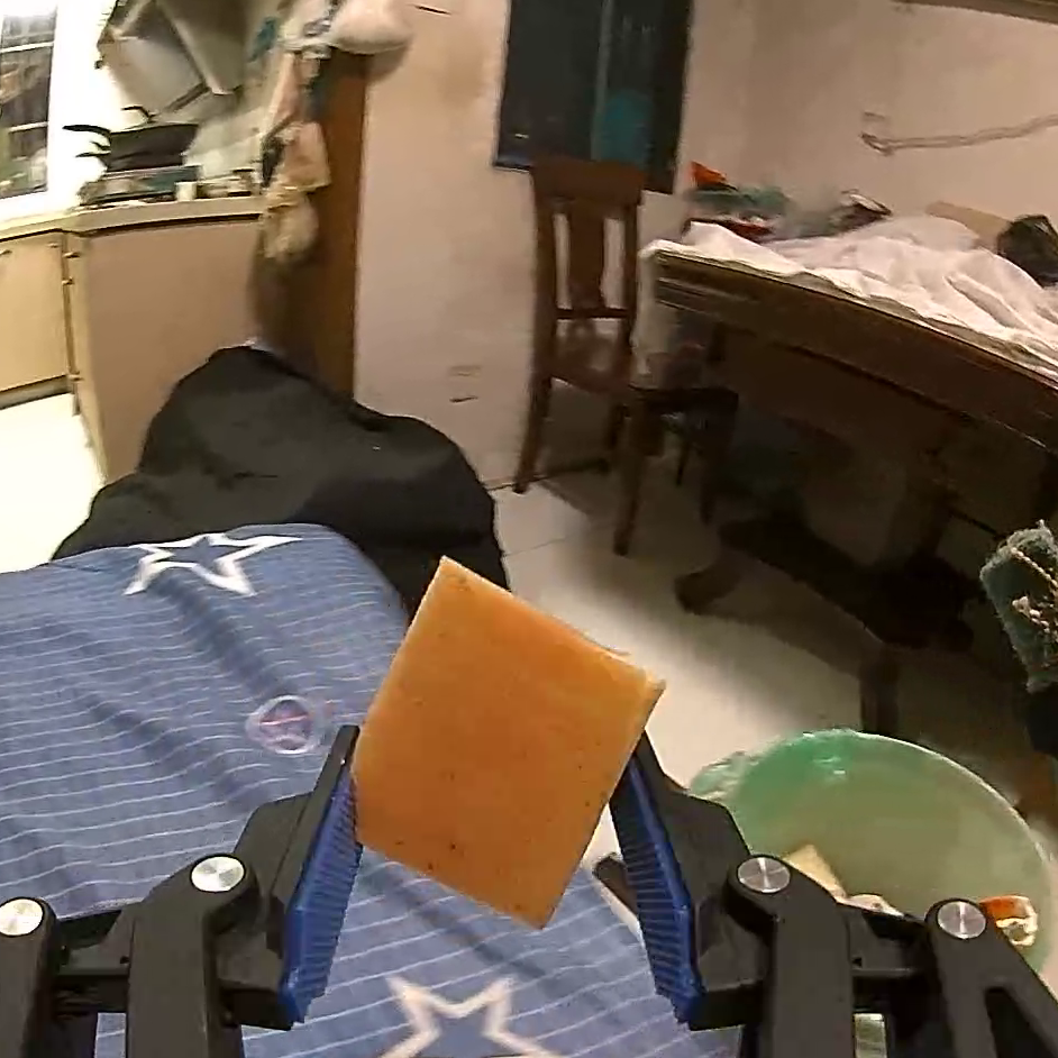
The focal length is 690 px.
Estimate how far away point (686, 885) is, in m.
0.076
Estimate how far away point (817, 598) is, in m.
1.214
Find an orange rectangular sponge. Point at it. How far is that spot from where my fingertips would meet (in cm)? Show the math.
Where the fingertips would meet: at (493, 747), depth ≈ 13.1 cm
Orange rectangular sponge: at (502, 730), depth ≈ 9.6 cm
Ahead = object depth - fingertip depth = 9.6 - 13.1 = -3.5 cm
Right of the fingertips ≈ 0.1 cm
Down from the fingertips ≈ -1.2 cm
Total distance = √(ahead² + right² + down²) = √((-3.5)² + 0.1² + (-1.2)²) = 3.7 cm
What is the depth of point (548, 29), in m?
1.417
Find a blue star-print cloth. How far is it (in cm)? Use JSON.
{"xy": [65, 730], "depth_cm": 32.5}
